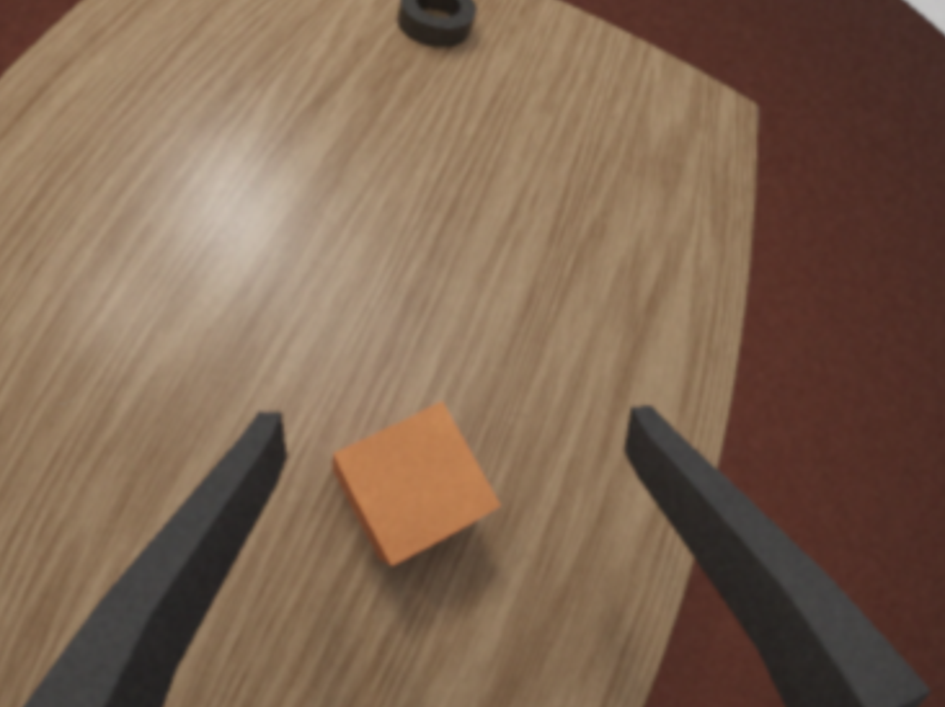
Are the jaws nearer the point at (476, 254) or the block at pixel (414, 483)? block at pixel (414, 483)
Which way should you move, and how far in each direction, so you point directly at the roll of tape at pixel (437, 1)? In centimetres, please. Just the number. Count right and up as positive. -0.1, 17.9
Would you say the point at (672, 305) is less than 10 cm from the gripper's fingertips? no
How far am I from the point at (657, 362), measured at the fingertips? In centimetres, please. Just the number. 17.3
